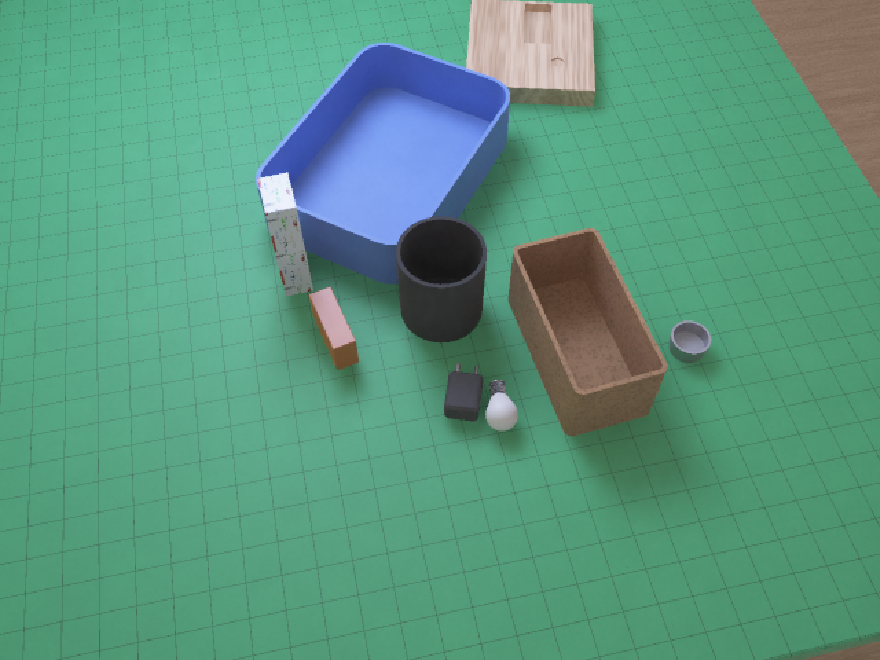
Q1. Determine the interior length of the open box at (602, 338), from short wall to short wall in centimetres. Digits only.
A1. 17.7

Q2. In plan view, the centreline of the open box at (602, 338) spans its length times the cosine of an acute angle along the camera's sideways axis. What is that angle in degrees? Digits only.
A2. 73

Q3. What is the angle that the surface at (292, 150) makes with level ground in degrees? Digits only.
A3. 90

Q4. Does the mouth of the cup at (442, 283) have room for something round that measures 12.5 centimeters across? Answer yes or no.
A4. No.

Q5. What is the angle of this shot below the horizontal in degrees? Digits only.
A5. 56

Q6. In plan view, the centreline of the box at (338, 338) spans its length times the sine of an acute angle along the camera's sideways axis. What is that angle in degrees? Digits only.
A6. 24

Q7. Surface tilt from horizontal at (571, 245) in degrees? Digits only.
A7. 90

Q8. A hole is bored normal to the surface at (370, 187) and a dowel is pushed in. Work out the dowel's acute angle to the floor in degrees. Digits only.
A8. 90

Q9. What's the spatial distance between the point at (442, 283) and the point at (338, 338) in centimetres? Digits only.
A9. 15.0

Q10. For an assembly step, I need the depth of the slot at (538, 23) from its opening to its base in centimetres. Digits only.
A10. 1.3

